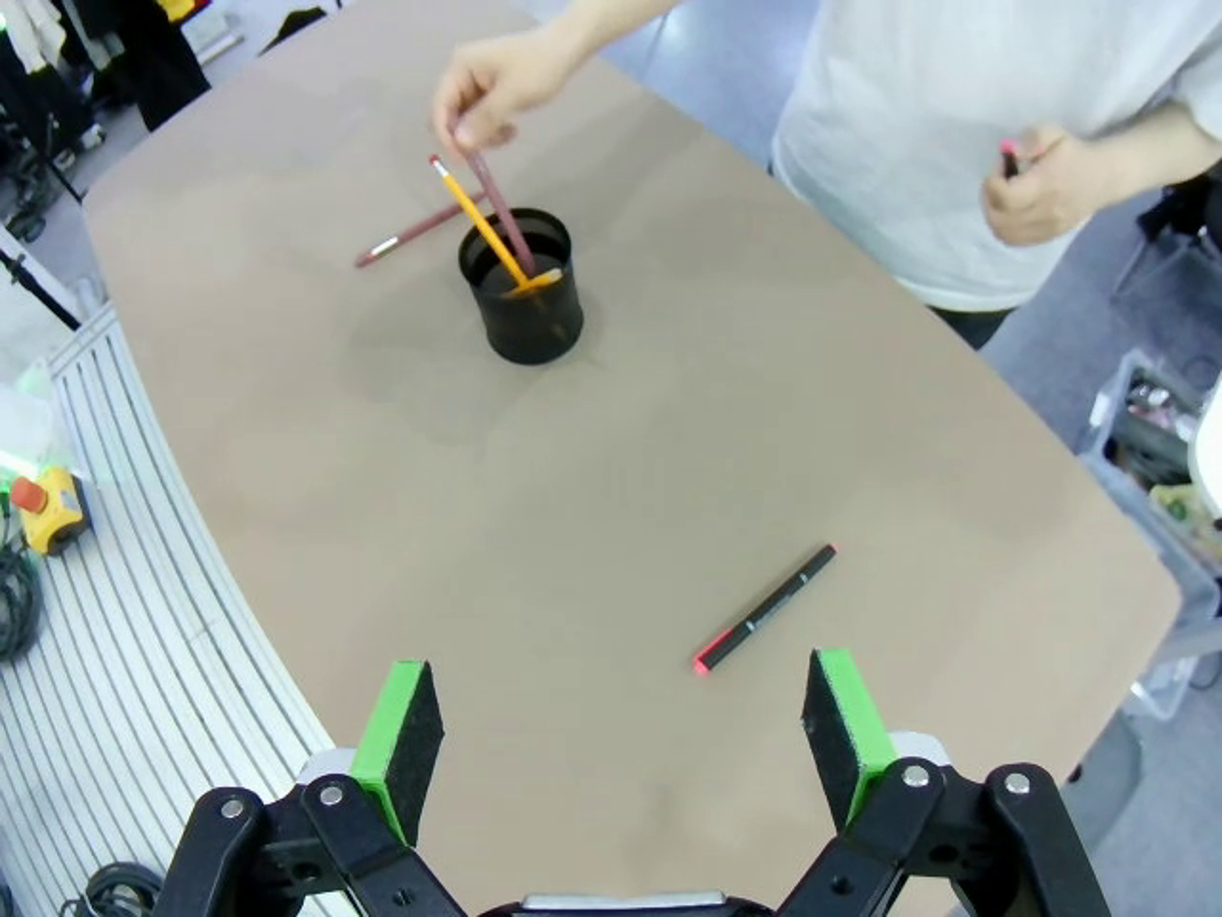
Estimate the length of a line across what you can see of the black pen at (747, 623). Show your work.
Real size ≈ 13.2 cm
Endpoints: (696, 669), (834, 548)
Size in pixels = √((834 − 696)² + (669 − 548)²) = 184 px
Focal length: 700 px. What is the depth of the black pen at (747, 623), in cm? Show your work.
Depth = focal length × real size ÷ size in pixels = 700 × 13.2 ÷ 184 = 50.2 cm
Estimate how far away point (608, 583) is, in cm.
49.3
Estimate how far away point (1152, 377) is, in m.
1.284
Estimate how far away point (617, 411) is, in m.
0.539
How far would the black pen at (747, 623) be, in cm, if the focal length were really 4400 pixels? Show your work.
Depth = focal length × real size ÷ size in pixels = 4400 × 13.2 ÷ 184 = 315.7 cm
